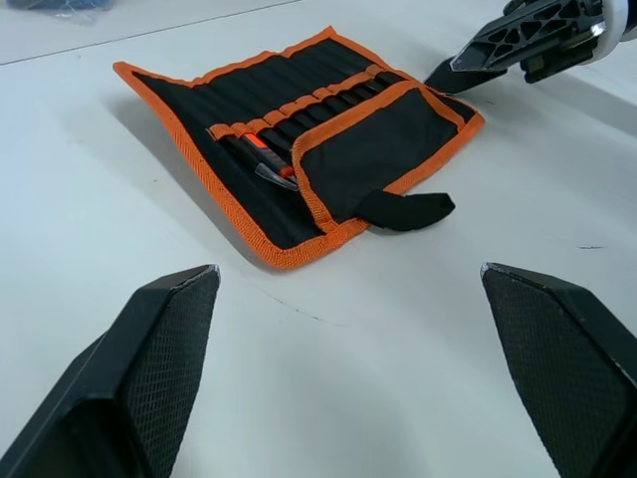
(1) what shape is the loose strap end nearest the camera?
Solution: It's a short, flat strip with a blunt end.
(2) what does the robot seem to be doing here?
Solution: It looks like it's handling a fabric tool pouch, perhaps folding or unfolding it.
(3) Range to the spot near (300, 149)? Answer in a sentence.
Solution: The spot near (300, 149) sits about 23 cm away.
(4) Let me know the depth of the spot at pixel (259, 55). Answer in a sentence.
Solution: Its depth is about 32 cm.
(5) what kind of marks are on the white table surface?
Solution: a few thin dark scratches or lines
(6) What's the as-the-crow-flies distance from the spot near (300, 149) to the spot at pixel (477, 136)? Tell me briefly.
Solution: Close to 15 cm.
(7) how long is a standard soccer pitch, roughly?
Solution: about 100 to 110 m
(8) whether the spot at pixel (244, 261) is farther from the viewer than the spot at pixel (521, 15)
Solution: No
